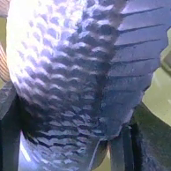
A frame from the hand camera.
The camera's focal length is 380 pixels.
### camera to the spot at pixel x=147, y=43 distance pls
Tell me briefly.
The camera is 9.3 centimeters from the spot at pixel x=147, y=43.

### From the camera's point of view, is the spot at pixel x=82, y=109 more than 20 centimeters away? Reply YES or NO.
NO

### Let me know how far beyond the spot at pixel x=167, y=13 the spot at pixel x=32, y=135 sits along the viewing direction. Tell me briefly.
3.4 centimeters more distance.

